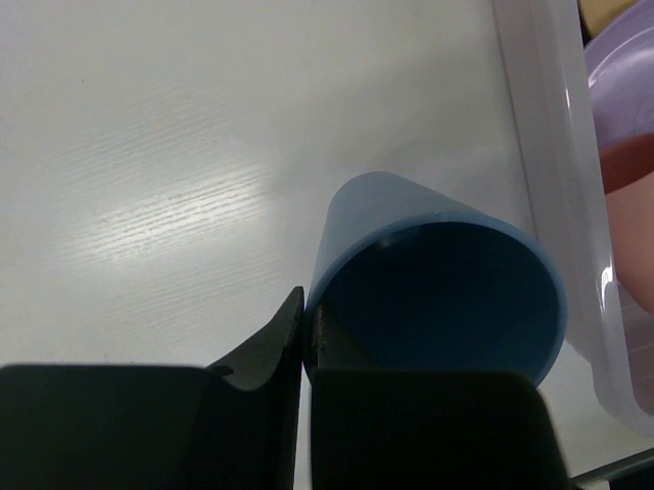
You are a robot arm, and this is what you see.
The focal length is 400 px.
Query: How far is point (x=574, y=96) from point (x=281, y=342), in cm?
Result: 23.6 centimetres
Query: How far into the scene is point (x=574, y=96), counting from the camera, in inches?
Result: 9.1 inches
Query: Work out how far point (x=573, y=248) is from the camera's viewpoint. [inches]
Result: 10.6 inches
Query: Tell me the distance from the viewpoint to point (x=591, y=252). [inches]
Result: 10.0 inches
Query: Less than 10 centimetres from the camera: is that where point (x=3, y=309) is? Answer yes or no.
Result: no
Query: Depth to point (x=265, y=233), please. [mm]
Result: 341 millimetres
